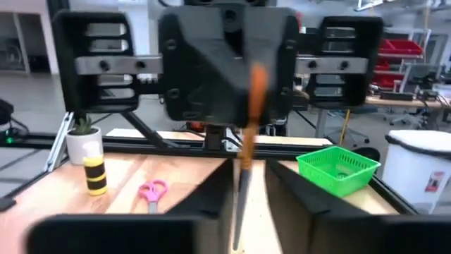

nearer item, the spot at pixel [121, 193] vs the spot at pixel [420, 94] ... the spot at pixel [121, 193]
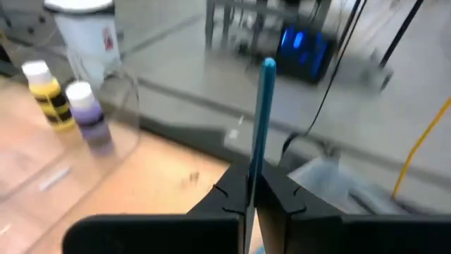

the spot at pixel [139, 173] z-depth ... 12.4 inches
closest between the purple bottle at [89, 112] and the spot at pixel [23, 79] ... the purple bottle at [89, 112]
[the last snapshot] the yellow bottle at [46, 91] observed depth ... 12.3 inches
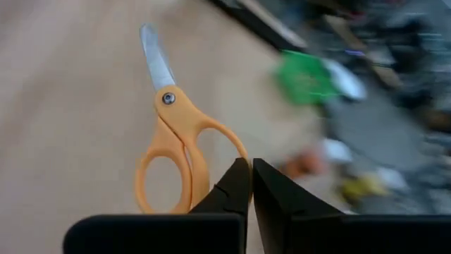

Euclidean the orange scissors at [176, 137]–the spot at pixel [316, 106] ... 18.8 inches
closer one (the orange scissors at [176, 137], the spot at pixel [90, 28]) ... the orange scissors at [176, 137]
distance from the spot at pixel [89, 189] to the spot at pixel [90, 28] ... 7.4 inches
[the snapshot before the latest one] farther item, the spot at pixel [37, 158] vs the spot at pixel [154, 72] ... the spot at pixel [154, 72]
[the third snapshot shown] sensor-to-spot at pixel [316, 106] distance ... 20.5 inches
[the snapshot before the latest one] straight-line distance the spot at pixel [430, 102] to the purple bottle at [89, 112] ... 109.3 inches
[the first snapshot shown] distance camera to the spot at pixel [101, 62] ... 5.2 inches
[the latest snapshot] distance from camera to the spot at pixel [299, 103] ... 18.8 inches
